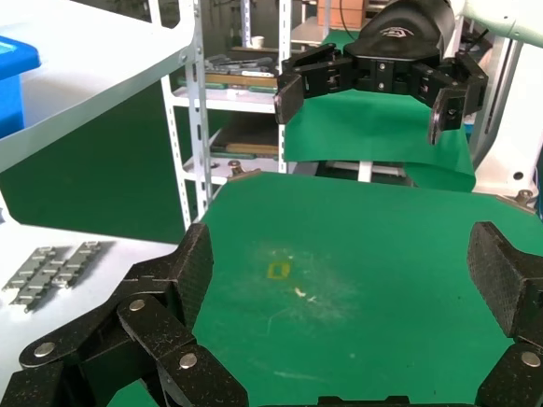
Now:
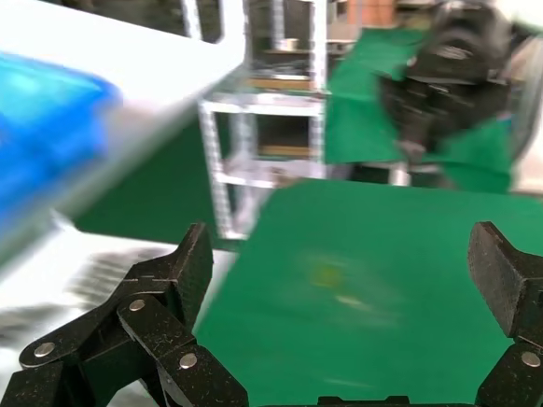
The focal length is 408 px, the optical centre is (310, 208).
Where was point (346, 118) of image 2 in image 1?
[310, 114]
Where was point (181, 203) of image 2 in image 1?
[141, 200]
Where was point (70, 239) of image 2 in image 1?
[9, 231]
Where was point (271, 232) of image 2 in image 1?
[226, 225]
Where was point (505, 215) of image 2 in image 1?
[463, 211]
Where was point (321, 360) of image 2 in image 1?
[272, 355]
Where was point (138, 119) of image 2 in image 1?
[70, 94]
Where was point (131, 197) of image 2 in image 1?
[87, 194]
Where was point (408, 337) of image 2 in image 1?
[363, 331]
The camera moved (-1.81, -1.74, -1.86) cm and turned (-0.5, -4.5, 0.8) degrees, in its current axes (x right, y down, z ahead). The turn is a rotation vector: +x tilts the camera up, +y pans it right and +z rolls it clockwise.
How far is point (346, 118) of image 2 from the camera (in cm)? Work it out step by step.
In image 1: (310, 114)
Lens distortion: small
With the camera's turn undone = (310, 114) rotated by (0.5, 4.5, -0.8) degrees = (341, 110)
Shift in y = 110 - 118 = -8 px, too small to triangulate
Depth: about 146.3 cm
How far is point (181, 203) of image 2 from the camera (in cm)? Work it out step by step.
In image 1: (141, 200)
Lens distortion: small
With the camera's turn undone = (141, 200) rotated by (0.5, 4.5, -0.8) degrees = (177, 199)
Shift in x = 177 - 181 = -4 px, too small to triangulate
Depth: about 223.6 cm
